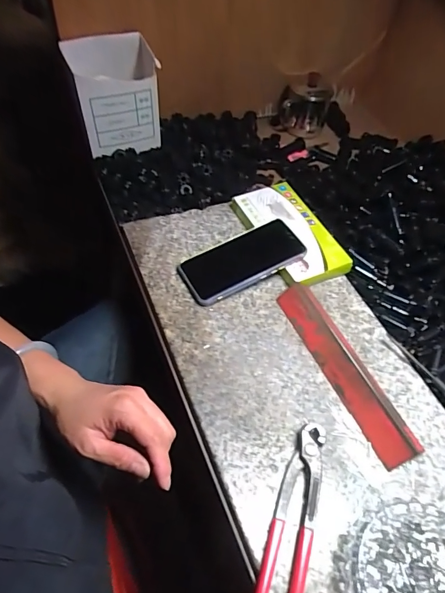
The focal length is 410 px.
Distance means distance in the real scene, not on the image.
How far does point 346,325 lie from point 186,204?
295 mm

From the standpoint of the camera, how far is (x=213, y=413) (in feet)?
1.408

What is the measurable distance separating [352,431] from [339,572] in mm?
130

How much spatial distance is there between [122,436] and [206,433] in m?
0.093

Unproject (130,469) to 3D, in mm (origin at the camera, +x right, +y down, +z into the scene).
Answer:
(-77, 146, 346)

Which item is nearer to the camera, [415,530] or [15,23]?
[415,530]

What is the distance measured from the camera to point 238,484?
38.7 centimetres

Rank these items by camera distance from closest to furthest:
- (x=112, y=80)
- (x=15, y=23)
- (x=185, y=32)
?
(x=112, y=80)
(x=185, y=32)
(x=15, y=23)

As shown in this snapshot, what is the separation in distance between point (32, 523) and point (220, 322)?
0.898ft

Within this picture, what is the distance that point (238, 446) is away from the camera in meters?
0.410

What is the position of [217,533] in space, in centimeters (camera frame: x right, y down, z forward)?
(-1.1, 50.1, 85.7)

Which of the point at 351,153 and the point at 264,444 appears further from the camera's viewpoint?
the point at 351,153

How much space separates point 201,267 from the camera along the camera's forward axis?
535 millimetres

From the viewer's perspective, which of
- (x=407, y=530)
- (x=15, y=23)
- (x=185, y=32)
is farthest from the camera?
(x=15, y=23)

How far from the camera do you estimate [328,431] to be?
427 millimetres

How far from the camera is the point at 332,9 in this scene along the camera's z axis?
31.21 inches

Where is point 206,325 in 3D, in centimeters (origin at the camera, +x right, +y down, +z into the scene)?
(-1.9, 3.6, 49.4)

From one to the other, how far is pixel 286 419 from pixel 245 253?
223 millimetres

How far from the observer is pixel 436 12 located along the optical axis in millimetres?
697

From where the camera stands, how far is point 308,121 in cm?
81.7

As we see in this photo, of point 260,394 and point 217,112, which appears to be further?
point 217,112

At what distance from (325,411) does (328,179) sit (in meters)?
0.407

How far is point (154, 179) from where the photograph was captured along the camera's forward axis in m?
0.641
